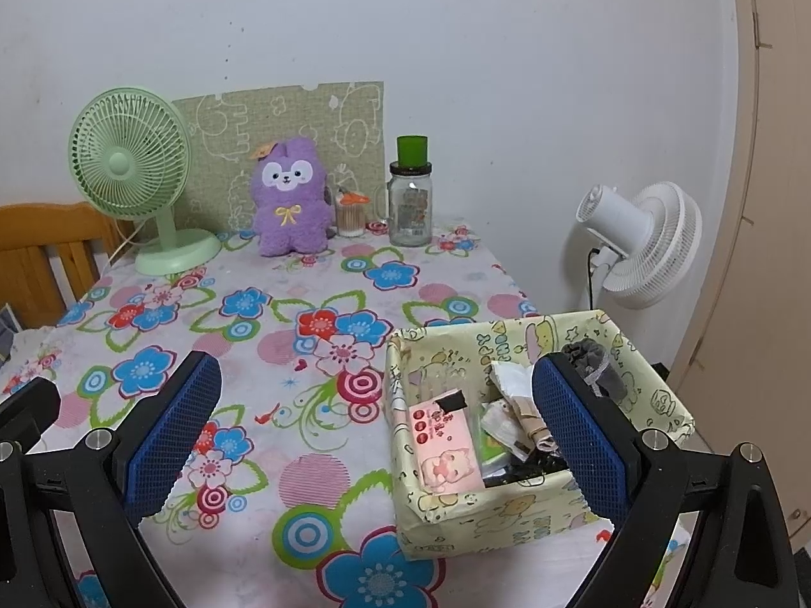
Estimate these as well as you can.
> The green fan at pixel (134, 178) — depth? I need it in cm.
51.5cm
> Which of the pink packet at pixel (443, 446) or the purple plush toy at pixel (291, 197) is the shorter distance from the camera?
The pink packet
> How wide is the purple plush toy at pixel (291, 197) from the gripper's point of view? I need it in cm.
13.5cm
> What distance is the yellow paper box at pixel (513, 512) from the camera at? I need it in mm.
175mm
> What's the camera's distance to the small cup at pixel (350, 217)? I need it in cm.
73.6cm
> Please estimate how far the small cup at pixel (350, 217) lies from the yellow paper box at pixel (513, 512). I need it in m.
0.610m
